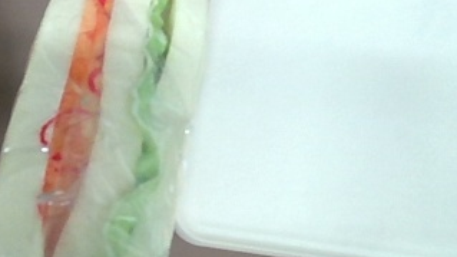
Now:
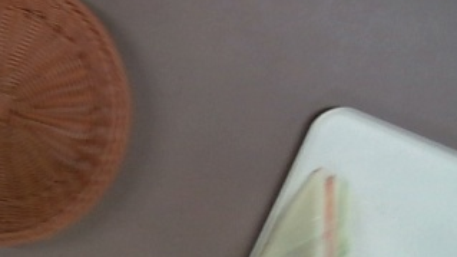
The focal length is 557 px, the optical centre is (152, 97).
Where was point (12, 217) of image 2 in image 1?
out of view
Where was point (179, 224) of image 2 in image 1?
hidden
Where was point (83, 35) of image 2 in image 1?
out of view
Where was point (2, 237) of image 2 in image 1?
out of view
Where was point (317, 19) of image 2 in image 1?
out of view
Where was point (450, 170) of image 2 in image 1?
out of view
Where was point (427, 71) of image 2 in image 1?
out of view
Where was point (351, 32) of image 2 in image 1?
out of view
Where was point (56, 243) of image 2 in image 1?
out of view
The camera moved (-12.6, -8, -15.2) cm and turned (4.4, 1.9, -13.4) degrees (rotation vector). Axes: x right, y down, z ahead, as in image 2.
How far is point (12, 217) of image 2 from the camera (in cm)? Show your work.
Match in image 1: out of view, so can't triangulate
Estimated depth ≈ 60.6 cm
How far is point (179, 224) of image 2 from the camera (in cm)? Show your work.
Match in image 1: hidden, so can't triangulate
Estimated depth ≈ 64.0 cm
